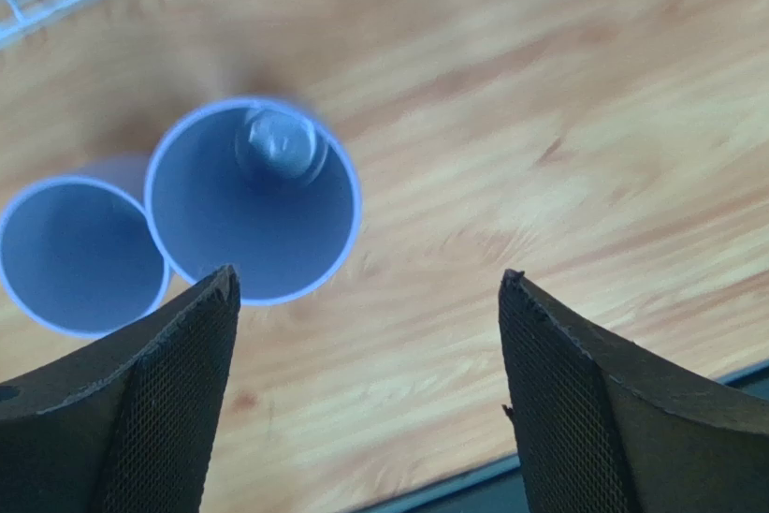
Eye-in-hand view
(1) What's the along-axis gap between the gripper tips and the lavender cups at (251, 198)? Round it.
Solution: 15 cm
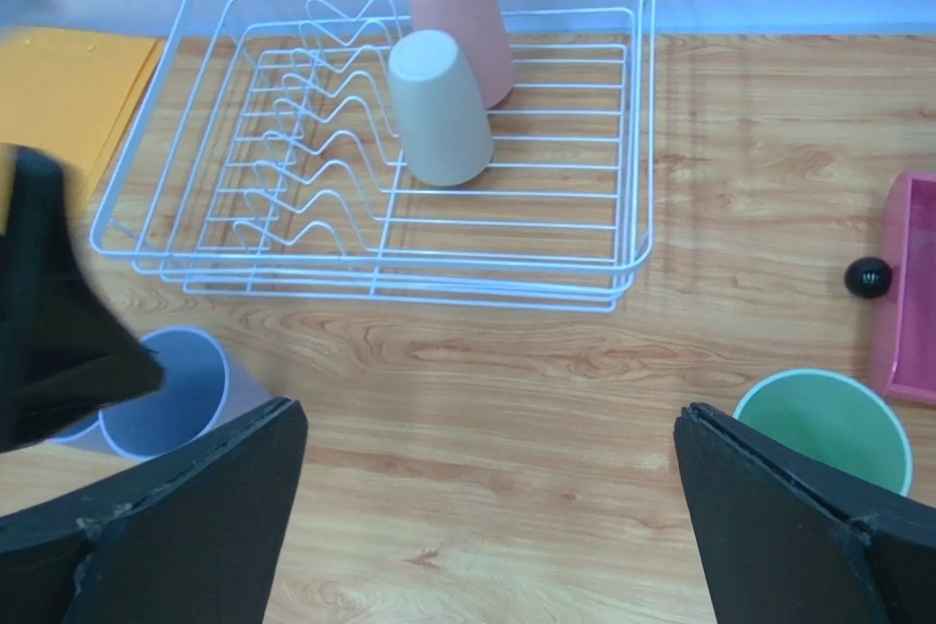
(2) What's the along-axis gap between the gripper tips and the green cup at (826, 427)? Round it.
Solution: 12 cm
